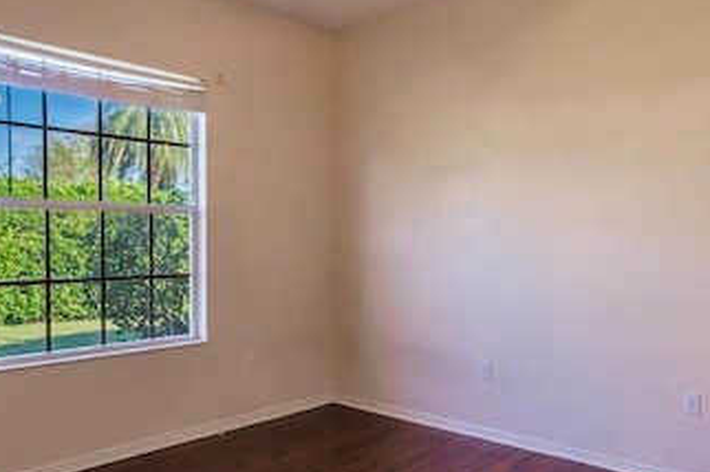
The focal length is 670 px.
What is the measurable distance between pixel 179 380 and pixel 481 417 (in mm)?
1850

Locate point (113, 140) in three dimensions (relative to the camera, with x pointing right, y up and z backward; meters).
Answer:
(-1.36, 0.54, -3.82)

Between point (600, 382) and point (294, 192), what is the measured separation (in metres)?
2.35

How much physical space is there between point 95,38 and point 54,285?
132 centimetres

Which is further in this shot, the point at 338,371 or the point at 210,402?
the point at 338,371

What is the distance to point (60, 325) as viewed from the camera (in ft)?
11.8

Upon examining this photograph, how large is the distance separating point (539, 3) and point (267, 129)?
188cm

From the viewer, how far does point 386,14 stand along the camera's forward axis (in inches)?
179

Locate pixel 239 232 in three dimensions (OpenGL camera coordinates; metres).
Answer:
(-0.74, 0.02, -4.34)

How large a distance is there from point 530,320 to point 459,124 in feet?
4.24

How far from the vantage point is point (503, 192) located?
3958 millimetres

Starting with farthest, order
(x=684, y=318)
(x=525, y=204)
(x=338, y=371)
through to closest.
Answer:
(x=338, y=371) > (x=525, y=204) > (x=684, y=318)

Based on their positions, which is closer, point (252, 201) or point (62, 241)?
point (62, 241)

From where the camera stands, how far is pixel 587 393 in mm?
3590

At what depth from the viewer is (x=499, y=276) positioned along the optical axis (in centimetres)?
398

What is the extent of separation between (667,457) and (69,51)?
3.70 meters

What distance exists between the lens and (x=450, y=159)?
4.23 m

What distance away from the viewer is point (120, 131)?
3.85 m

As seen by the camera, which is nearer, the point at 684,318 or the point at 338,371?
the point at 684,318

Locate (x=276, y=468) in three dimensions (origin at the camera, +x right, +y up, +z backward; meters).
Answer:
(-0.41, -1.24, -3.55)

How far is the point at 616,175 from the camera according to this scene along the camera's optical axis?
349 centimetres

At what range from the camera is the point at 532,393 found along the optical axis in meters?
3.82

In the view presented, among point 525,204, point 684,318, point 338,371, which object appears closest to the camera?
point 684,318
